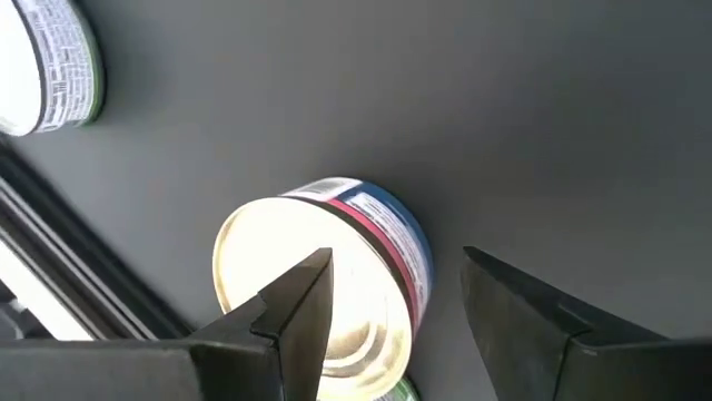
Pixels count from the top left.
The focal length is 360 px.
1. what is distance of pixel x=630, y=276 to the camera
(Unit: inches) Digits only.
5
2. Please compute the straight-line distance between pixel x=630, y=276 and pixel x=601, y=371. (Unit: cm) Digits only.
10
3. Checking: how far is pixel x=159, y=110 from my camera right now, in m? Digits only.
0.20
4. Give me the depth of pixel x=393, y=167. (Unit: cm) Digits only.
15
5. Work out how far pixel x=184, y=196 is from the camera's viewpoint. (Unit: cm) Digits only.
21
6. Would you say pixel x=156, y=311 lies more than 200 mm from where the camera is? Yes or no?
Yes.
